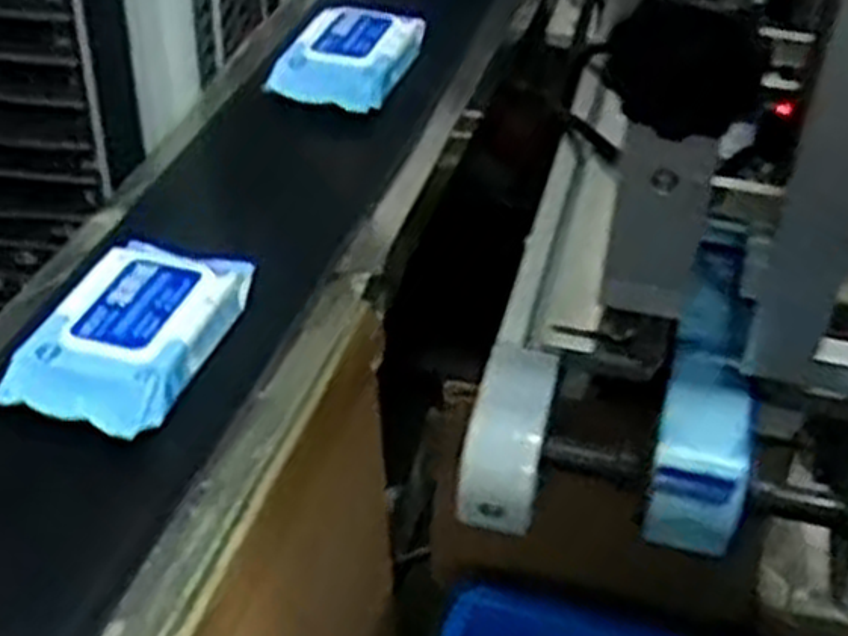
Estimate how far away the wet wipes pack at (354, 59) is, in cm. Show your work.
Endpoints: (263, 88), (425, 22)
Real size ≈ 17.3 cm
Apparent size = √((425 - 263)² + (88 - 22)²) = 175 px
Focal length ≈ 1200 px
Distance from the camera = focal length × real size / apparent size = 1200 × 17.3 / 175 = 118.6 cm
